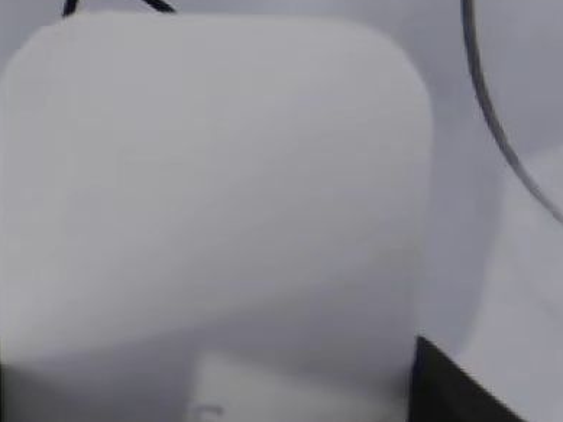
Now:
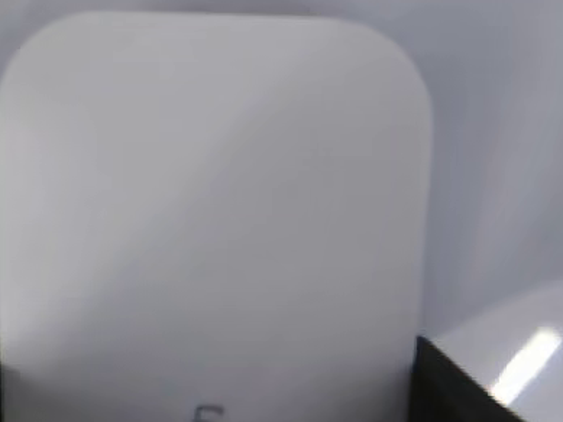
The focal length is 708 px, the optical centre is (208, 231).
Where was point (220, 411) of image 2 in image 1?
moved
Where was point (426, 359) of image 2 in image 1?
on the gripper
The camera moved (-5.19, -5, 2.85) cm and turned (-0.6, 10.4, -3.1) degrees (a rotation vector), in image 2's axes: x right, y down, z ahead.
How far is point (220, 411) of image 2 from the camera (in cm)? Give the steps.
Match in image 1: it moved, so can't triangulate
Estimated depth ≈ 10.7 cm
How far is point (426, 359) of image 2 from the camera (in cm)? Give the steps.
Match in image 1: it moves with the camera, so can't triangulate
Estimated depth ≈ 10.6 cm
